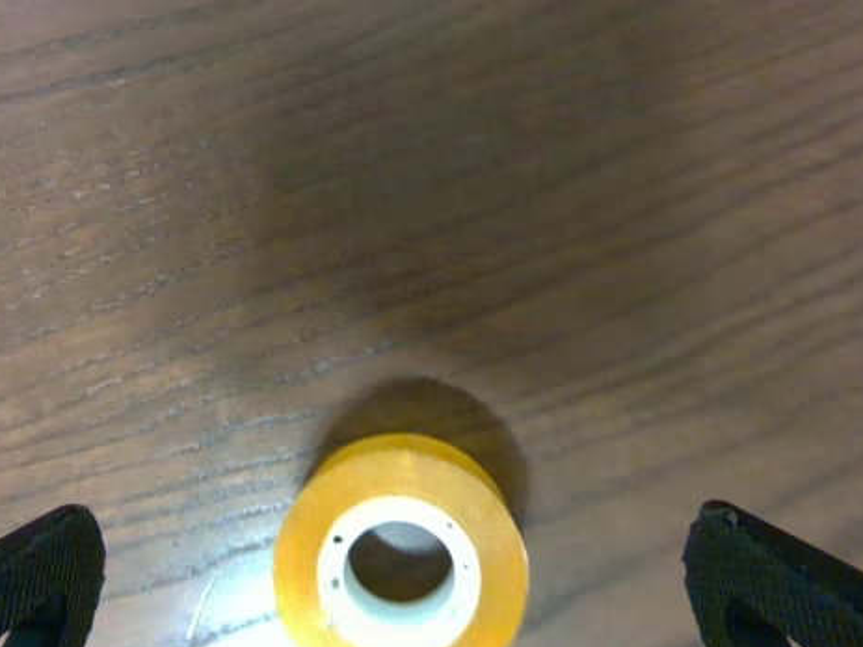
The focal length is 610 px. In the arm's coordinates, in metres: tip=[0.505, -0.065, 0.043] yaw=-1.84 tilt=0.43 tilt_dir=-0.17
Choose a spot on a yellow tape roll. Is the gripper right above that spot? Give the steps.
Yellow tape roll: pixel (398, 480)
Spot straight below the gripper: (394, 495)
Offset right in the image ≈ 0.001 m
Offset up in the image ≈ 0.003 m
Image right, in the arm's axes = (cos(yaw), sin(yaw)) = (cos(-1.84), sin(-1.84)) = (-0.266, -0.964)
Image up, in the arm's axes = (-sin(yaw), cos(yaw)) = (0.964, -0.266)
Move = offset right · image right + offset up · image up = 0.001 · (-0.266, -0.964) + 0.003 · (0.964, -0.266) = (0.003, -0.002) m
Target = tip + move = (0.505, -0.065) + (0.003, -0.002) = (0.508, -0.067) m
Length of the move = √(0.003² + (-0.002)²) = 0.004 m
Lined up (within 0.02 m)? 0.004 < 0.02, so yes
